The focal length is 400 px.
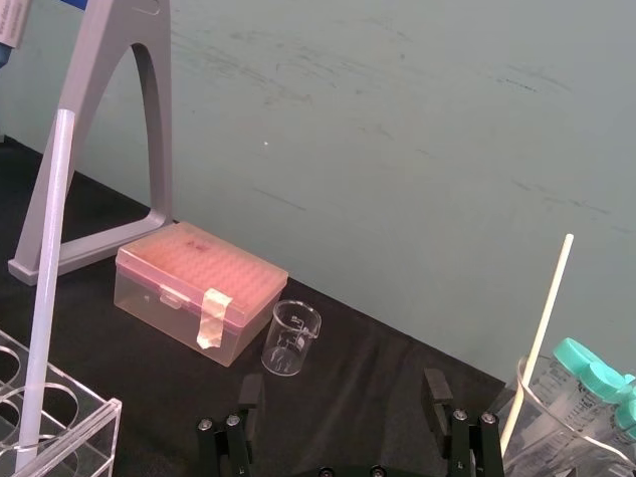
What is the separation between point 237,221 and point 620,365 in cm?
69.8

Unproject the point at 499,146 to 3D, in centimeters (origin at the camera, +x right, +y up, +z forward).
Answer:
(27.1, 13.8, 58.7)

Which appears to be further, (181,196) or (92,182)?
(181,196)

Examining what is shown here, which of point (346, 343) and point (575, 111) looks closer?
point (346, 343)

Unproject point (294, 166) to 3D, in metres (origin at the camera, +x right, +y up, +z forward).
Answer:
(-0.041, 0.128, 0.702)

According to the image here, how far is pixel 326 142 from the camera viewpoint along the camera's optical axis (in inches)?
26.41

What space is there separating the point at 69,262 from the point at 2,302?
5.6 cm

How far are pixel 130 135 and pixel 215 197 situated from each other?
210mm

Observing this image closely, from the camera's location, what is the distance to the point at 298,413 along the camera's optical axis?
28.9cm

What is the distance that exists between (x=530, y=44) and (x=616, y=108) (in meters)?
0.14

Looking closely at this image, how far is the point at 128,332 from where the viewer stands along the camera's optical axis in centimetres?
30.1

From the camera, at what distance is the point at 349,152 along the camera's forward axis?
0.66m

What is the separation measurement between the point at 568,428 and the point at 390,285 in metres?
0.49

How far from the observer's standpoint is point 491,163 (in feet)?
1.96

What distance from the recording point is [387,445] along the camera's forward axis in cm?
28.8

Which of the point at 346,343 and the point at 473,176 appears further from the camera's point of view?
the point at 473,176

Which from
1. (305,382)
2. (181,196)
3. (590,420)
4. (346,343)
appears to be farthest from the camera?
(181,196)

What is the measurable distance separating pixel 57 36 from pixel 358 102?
60.5 centimetres

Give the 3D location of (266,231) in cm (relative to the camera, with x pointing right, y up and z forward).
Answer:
(-9.8, 1.3, 76.3)

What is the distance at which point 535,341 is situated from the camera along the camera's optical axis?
281 mm

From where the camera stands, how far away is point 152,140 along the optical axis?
37.9 centimetres

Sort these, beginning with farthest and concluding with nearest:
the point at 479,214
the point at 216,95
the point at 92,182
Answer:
the point at 216,95 → the point at 479,214 → the point at 92,182

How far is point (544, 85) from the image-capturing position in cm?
54.7
